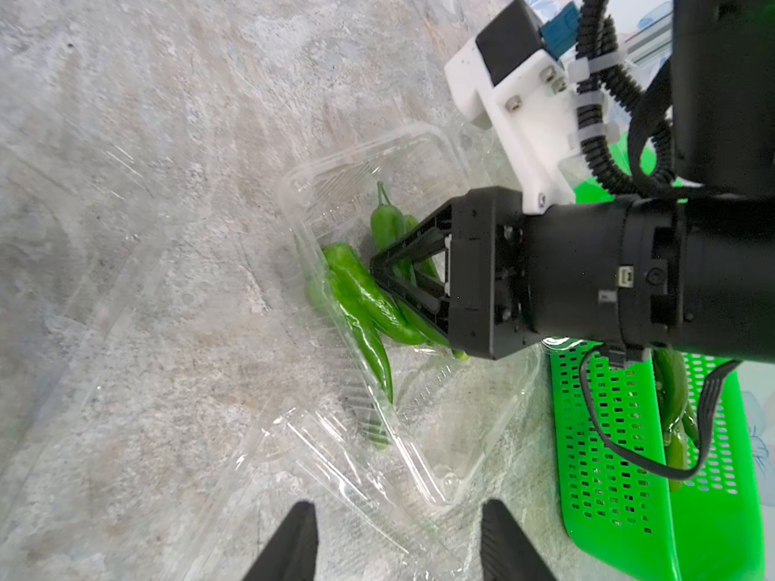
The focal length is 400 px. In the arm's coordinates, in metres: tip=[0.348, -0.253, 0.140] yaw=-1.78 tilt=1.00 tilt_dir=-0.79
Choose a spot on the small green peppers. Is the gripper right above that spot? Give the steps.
Small green peppers: pixel (363, 300)
Where the gripper would land: (225, 471)
Offset right in the picture: about 0.056 m
Offset up in the picture: about 0.081 m
Picture right, in the arm's axes = (cos(yaw), sin(yaw)) = (cos(-1.78), sin(-1.78)) = (-0.208, -0.978)
Picture up, in the arm's axes = (-sin(yaw), cos(yaw)) = (0.978, -0.208)
Move = offset right * picture right + offset up * picture up = 0.056 * (-0.208, -0.978) + 0.081 * (0.978, -0.208) = (0.068, -0.072) m
New position = tip + move = (0.348, -0.253) + (0.068, -0.072) = (0.416, -0.325) m
Length of the move = sqrt(0.068^2 + (-0.072)^2) = 0.099 m
Lined up (within 0.02 m)? 0.099 >= 0.02, so no
